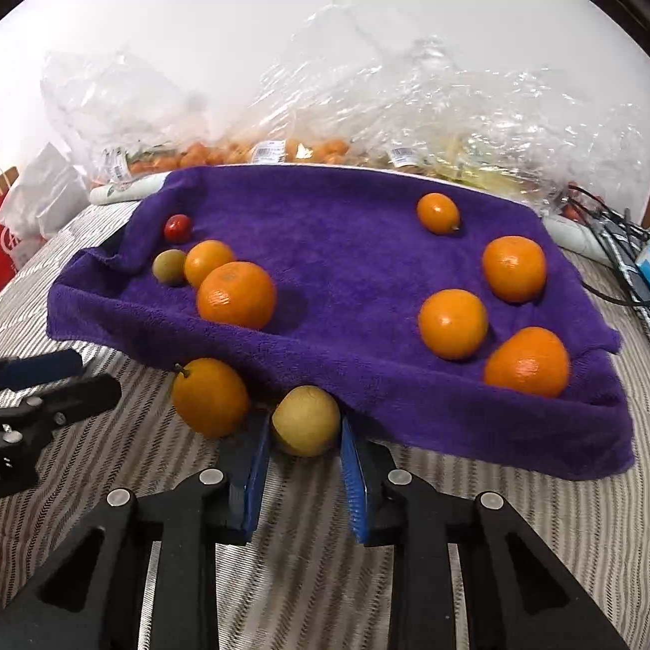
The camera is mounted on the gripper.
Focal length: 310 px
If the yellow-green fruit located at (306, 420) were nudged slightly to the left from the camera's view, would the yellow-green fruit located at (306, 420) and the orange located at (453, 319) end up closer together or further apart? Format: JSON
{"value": "further apart"}
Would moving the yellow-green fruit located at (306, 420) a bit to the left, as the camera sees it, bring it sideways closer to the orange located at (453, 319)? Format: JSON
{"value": "no"}
